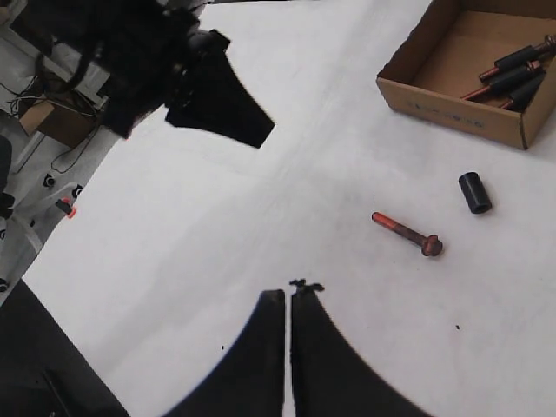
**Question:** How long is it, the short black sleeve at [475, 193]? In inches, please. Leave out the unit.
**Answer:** 1.6

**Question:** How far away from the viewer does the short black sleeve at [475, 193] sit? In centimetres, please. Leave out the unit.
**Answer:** 37.9

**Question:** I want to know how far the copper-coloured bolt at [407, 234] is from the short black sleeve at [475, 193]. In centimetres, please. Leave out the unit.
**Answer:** 6.9

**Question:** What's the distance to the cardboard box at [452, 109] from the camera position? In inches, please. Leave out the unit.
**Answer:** 15.9

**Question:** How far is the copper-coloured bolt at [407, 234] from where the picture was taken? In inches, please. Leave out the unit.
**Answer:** 15.6

